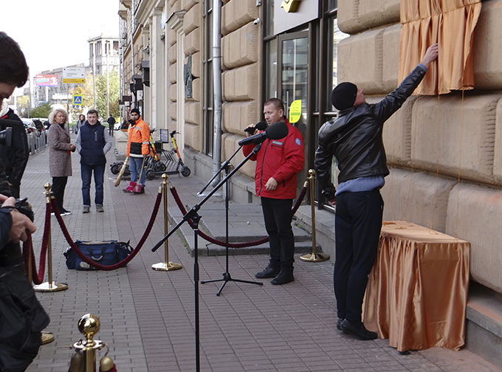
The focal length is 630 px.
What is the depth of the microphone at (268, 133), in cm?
429.7
